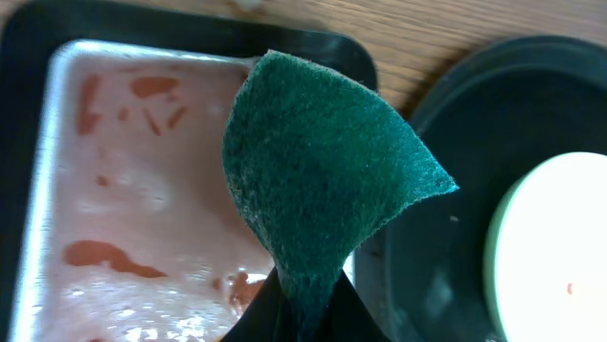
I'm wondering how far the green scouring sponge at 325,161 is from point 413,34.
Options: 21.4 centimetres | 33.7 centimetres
21.4 centimetres
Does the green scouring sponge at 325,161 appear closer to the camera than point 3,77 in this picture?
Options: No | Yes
Yes
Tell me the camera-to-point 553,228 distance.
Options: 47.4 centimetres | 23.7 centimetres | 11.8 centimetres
23.7 centimetres
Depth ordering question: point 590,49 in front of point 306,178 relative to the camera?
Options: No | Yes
No
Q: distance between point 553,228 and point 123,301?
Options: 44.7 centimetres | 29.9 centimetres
29.9 centimetres
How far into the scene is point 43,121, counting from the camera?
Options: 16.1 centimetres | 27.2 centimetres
16.1 centimetres
